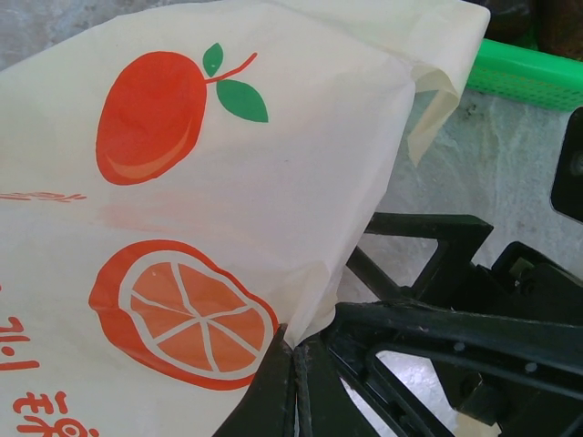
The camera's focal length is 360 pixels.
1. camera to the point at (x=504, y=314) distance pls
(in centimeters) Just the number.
14.5
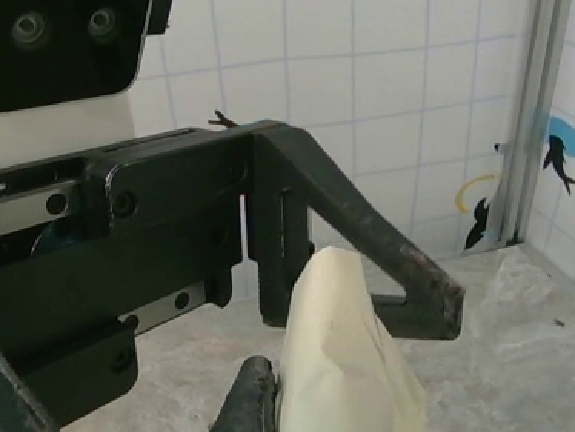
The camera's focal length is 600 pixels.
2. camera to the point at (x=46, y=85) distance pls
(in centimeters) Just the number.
14.2
